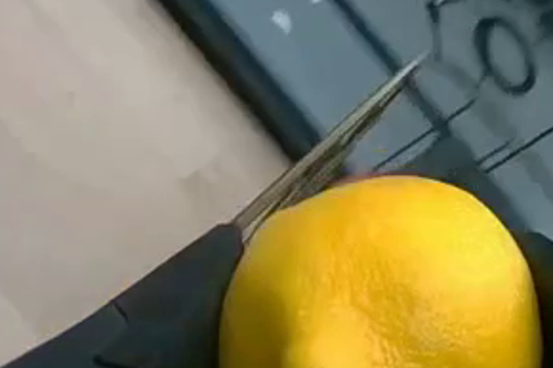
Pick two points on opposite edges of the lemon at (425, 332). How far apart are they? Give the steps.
Physical span ~ 4.3 cm
Endpoints: (222, 332), (538, 332)
Span in pixels = 538 - 222 = 316 px
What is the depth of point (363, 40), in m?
1.744
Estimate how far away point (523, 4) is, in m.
2.315
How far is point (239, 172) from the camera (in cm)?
34.0
